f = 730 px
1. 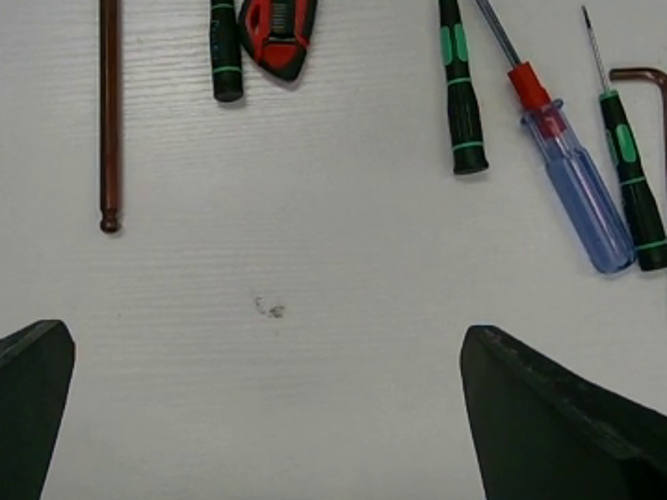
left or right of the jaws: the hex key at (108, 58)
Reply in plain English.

For alignment with the hex key at (108, 58), the direction of travel is left.

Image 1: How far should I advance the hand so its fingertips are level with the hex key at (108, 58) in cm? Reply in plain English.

The forward offset of the hex key at (108, 58) from the gripper's fingertips along the approach axis is 24.7 cm.

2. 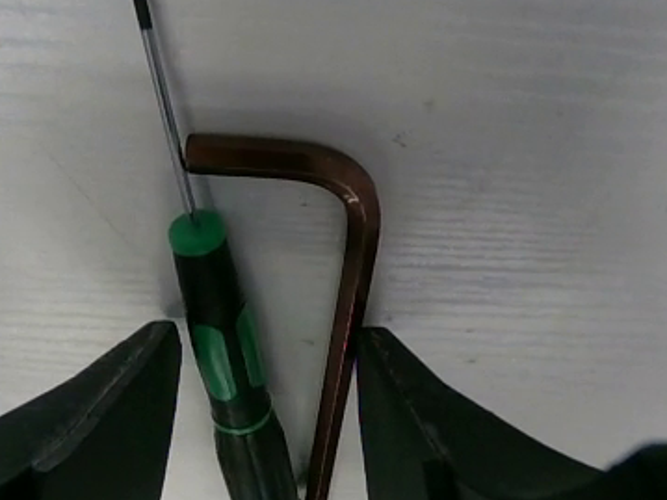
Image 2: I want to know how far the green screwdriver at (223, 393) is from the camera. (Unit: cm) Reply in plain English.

The estimated depth of the green screwdriver at (223, 393) from the camera is 15.0 cm.

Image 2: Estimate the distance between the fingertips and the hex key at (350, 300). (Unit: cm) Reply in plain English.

The distance from the fingertips to the hex key at (350, 300) is 2.0 cm.

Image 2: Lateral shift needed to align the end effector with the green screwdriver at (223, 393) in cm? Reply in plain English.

With respect to the gripper tips, the lateral displacement of the green screwdriver at (223, 393) is 0.8 cm to the left.

